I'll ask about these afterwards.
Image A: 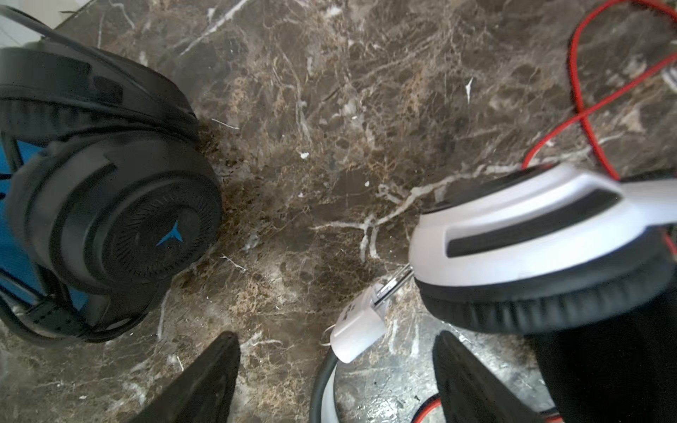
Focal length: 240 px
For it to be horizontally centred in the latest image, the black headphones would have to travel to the right.
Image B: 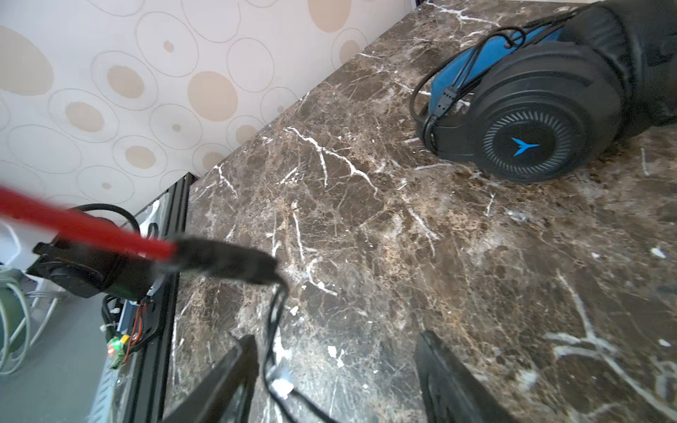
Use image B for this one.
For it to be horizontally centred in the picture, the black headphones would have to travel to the left.
